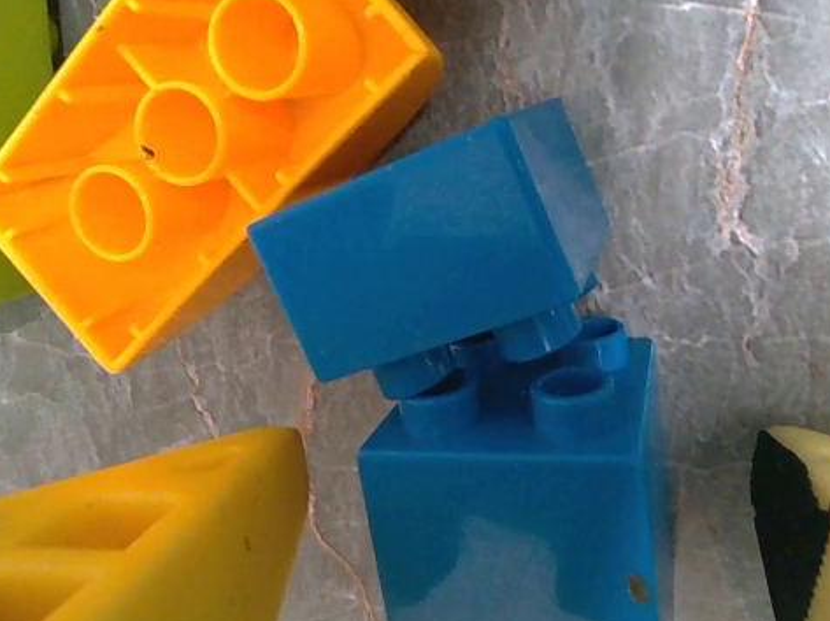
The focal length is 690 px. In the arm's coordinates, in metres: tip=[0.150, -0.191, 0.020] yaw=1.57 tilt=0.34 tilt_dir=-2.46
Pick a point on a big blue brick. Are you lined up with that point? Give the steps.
Big blue brick: pixel (476, 235)
Going straight down, the gripper lands at: (517, 467)
Gap right in the picture ≈ 0.001 m
Gap up in the picture ≈ 0.036 m
Picture right, in the arm's axes = (cos(yaw), sin(yaw)) = (cos(1.57), sin(1.57)) = (0.001, 1.000)
Picture up, in the arm's axes = (-sin(yaw), cos(yaw)) = (-1.000, 0.001)
Move = gap right × picture right + gap up × picture up = 0.001 × (0.001, 1.000) + 0.036 × (-1.000, 0.001) = (-0.036, 0.001) m
Goal = tip + move = (0.150, -0.191) + (-0.036, 0.001) = (0.114, -0.190) m
Distance to move = √((-0.036)² + 0.001²) = 0.036 m
Lined up (within 0.02 m)? 0.036 ≥ 0.02, so no
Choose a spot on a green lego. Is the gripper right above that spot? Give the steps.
Green lego: pixel (4, 30)
Going straight down, the gripper lands at: (517, 467)
Gap right in the picture ≈ -0.075 m
Gap up in the picture ≈ 0.060 m
Picture right, in the arm's axes = (cos(yaw), sin(yaw)) = (cos(1.57), sin(1.57)) = (0.001, 1.000)
Picture up, in the arm's axes = (-sin(yaw), cos(yaw)) = (-1.000, 0.001)
Move = gap right × picture right + gap up × picture up = -0.075 × (0.001, 1.000) + 0.060 × (-1.000, 0.001) = (-0.060, -0.075) m
Goal = tip + move = (0.150, -0.191) + (-0.060, -0.075) = (0.090, -0.266) m
Distance to move = √((-0.060)² + (-0.075)²) = 0.096 m
Lined up (within 0.02 m)? 0.096 ≥ 0.02, so no
